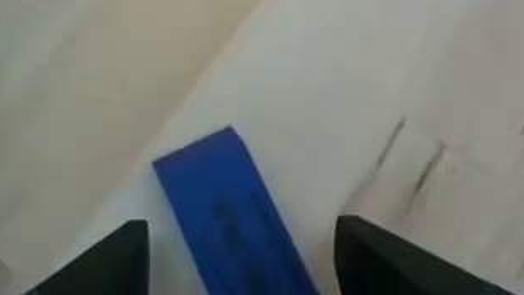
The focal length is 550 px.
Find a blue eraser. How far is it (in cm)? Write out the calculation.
Pixel: (246, 257)
Opposite edges: (199, 274), (288, 234)
Size in pixels = √((288 − 199)² + (274 − 234)²) = 98 px
Real size ≈ 2.0 cm
Depth = focal length × real size / size in pixels = 550 × 2.0 / 98 = 11.2 cm
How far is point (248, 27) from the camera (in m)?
0.137
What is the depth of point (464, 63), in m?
0.131
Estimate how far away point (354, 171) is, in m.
0.124
